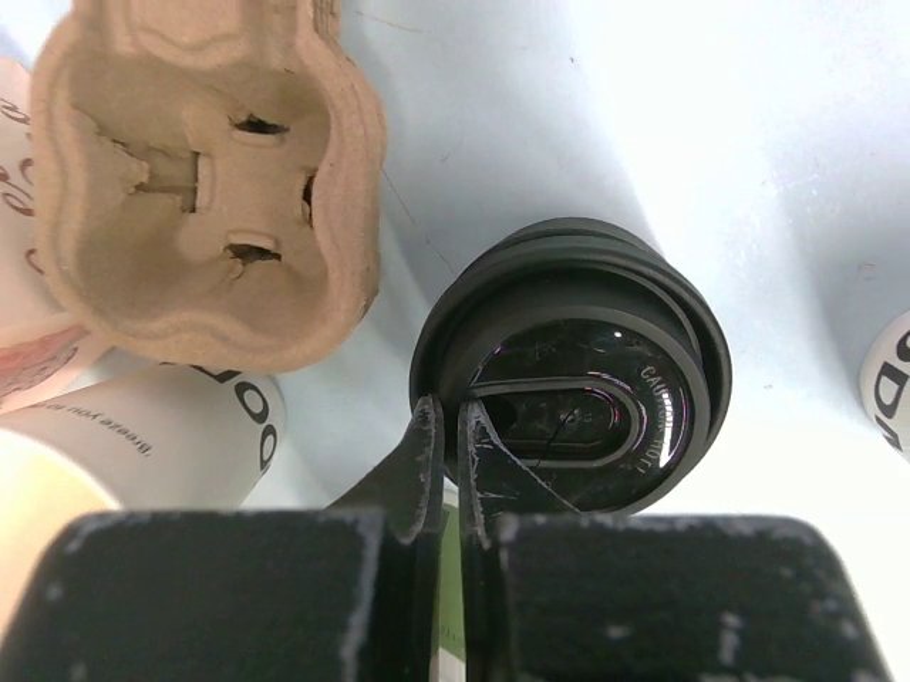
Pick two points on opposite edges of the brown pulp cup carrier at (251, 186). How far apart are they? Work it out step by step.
Physical size ≈ 10.3 cm
Edge pixels: (36, 186), (377, 186)
Size in the image = 377 - 36 = 341 px
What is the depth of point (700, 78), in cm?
19.1
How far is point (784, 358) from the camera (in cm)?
21.3
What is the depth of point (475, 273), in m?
0.147
